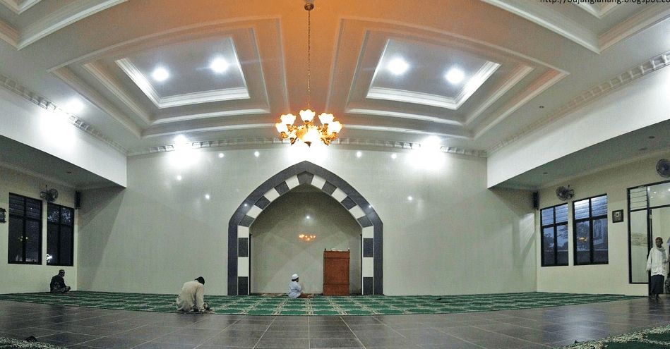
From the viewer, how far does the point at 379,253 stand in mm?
9266

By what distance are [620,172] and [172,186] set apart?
331 inches

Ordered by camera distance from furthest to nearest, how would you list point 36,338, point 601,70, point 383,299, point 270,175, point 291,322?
point 270,175, point 383,299, point 601,70, point 291,322, point 36,338

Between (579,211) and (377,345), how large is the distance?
7.23m

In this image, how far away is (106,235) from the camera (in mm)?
9734

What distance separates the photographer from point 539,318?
16.6ft

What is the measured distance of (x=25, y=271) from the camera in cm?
860

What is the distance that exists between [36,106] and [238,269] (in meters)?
4.38

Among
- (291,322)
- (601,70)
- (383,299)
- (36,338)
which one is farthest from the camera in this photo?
(383,299)

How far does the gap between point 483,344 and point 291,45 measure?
4089mm

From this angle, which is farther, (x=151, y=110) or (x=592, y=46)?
(x=151, y=110)

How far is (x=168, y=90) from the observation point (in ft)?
24.8

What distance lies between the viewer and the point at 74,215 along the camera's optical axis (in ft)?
32.9

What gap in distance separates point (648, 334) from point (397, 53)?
423 centimetres

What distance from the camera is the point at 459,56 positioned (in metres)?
6.36

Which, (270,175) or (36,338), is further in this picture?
(270,175)

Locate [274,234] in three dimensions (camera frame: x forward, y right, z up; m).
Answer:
(10.40, -1.34, -1.33)

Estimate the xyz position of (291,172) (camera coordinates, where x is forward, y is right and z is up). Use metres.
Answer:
(9.40, -0.86, 0.04)

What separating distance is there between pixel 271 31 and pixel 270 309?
11.6 ft

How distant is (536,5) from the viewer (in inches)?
194

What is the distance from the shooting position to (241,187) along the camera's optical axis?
9391 millimetres

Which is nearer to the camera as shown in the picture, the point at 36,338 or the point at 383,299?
the point at 36,338

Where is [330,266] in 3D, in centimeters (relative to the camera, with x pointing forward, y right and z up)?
(946, -10, -184)
